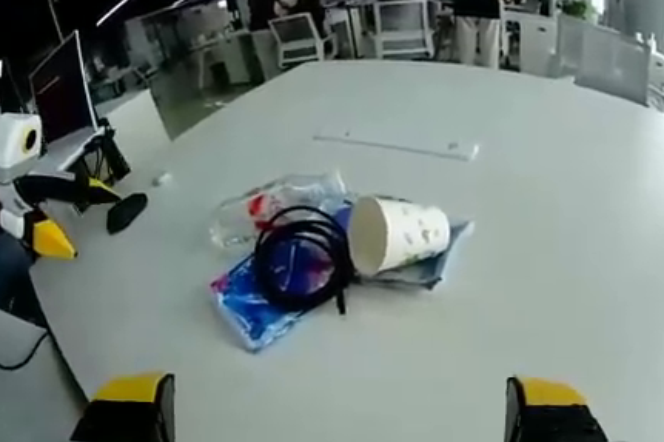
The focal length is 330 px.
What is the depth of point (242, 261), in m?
0.369
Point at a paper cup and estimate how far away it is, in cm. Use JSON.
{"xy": [401, 233], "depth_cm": 27.0}
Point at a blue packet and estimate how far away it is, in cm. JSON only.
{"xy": [250, 296], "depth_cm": 31.9}
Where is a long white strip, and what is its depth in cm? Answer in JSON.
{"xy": [395, 143], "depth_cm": 53.3}
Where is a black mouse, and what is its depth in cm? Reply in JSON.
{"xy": [128, 213], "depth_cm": 51.4}
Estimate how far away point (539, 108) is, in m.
0.582
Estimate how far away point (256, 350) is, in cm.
29.3
